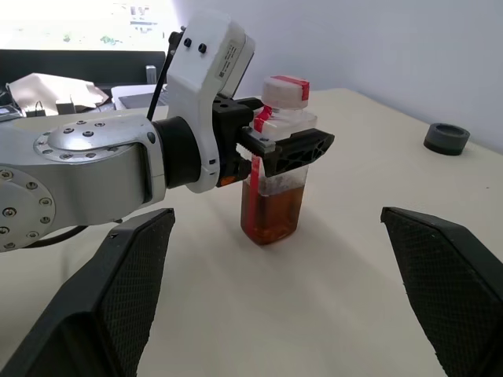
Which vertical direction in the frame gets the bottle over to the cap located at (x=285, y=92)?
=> up
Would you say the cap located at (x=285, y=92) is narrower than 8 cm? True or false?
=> true
